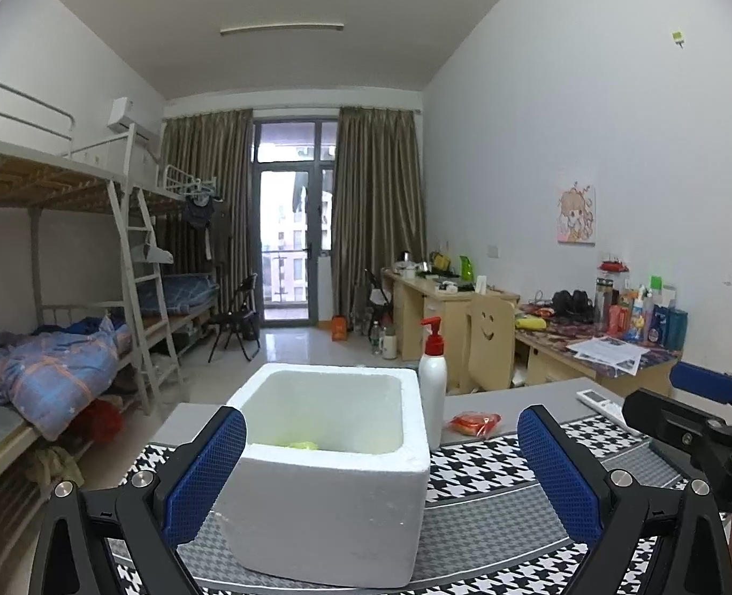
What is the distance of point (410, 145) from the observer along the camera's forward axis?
3.889m

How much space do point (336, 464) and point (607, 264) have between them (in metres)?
1.486

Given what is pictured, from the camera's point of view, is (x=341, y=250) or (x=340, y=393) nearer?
(x=340, y=393)

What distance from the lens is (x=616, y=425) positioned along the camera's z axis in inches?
18.03

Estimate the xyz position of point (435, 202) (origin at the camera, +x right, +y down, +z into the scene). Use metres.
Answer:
(0.789, -1.091, 3.609)

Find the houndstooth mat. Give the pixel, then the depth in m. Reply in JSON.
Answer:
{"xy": [486, 571], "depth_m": 0.230}

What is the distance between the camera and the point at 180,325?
2.545 metres

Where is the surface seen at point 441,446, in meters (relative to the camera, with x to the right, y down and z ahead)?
(0.118, 0.235, 0.474)

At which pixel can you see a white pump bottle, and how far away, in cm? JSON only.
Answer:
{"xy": [433, 389], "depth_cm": 44.4}

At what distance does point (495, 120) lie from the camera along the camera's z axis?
85.73 inches

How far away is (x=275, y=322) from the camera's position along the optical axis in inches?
162.57

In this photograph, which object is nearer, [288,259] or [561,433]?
[561,433]

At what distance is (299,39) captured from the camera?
258.6cm

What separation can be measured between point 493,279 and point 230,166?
326.0 cm

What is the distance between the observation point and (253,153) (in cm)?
378.3

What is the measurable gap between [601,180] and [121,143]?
4.165m

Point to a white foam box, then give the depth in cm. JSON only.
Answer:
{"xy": [328, 475], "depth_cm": 19.6}

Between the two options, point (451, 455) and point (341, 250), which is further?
point (341, 250)

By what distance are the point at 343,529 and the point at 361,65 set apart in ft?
13.655

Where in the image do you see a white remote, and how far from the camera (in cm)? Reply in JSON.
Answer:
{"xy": [601, 403], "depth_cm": 52.0}

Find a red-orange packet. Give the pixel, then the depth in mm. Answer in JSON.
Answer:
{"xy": [475, 422], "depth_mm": 497}

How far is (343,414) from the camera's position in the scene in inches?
14.32
